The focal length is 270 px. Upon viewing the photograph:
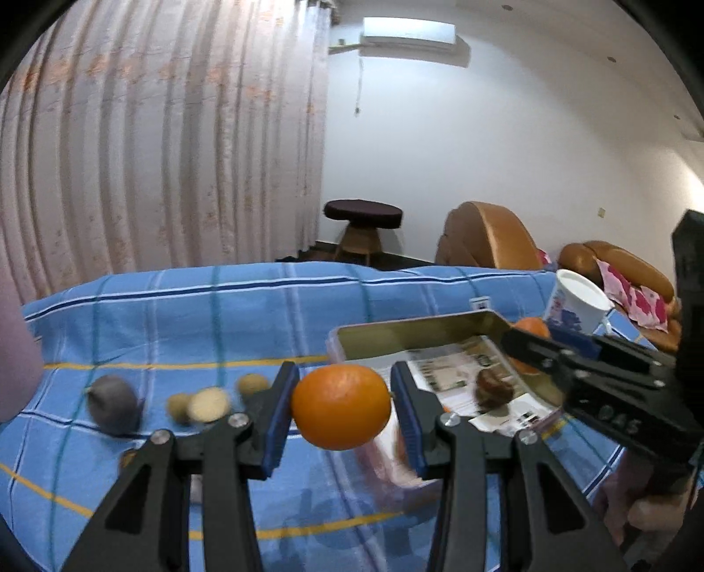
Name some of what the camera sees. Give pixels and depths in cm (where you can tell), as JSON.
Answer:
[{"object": "brown fruit", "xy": [495, 387], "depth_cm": 19.8}, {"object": "stool", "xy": [363, 229], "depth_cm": 198.3}, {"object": "grey-purple fruit", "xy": [113, 405]}, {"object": "metal tray", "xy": [396, 339], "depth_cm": 26.4}]

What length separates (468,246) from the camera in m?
1.374

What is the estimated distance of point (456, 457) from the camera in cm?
6.0

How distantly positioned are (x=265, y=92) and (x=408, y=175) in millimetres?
1427

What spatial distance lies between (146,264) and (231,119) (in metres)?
0.816

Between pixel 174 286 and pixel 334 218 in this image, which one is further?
pixel 334 218

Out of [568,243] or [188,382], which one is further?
[568,243]

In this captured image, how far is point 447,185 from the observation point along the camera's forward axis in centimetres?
212.6

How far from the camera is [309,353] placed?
0.258m

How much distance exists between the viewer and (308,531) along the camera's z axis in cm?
11.8

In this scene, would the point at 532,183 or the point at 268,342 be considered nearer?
the point at 268,342

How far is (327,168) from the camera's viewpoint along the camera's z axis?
2274 mm

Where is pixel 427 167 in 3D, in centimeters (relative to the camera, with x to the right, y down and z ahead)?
(73.5, -117.9, 210.0)

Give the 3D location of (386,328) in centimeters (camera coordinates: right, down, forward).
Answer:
(3.9, 2.5, 24.9)

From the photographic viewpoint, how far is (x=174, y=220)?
3.206 ft

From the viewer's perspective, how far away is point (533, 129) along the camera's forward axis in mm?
1623

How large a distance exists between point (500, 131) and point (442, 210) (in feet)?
3.184

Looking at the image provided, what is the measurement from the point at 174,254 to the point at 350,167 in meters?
1.774
